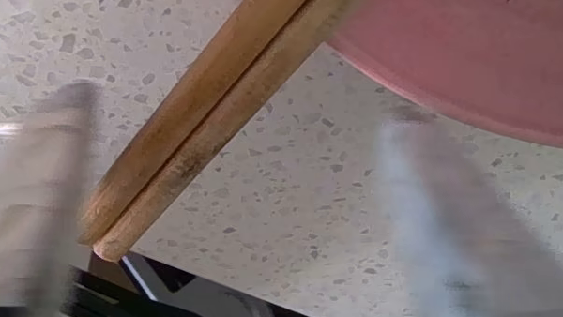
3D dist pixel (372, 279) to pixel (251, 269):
0.043 metres
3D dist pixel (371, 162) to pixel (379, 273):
0.061 metres
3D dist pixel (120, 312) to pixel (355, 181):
0.166 metres
